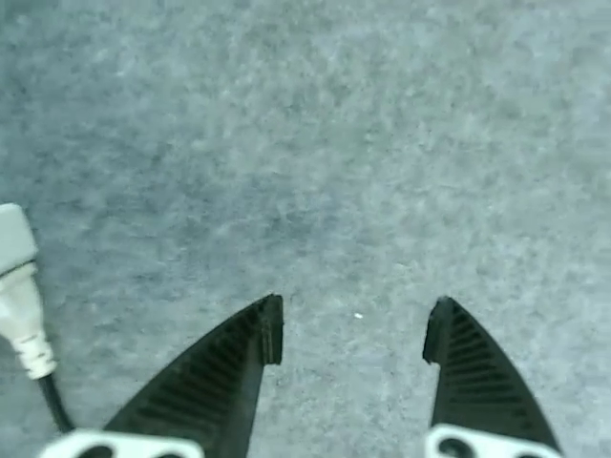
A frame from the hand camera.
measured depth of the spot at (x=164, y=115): 151 mm.
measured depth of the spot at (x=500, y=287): 168 mm.
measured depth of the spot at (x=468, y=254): 165 mm.
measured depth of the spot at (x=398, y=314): 167 mm.
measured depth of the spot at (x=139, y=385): 164 mm.
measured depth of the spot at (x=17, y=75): 147 mm.
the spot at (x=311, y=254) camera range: 162 mm.
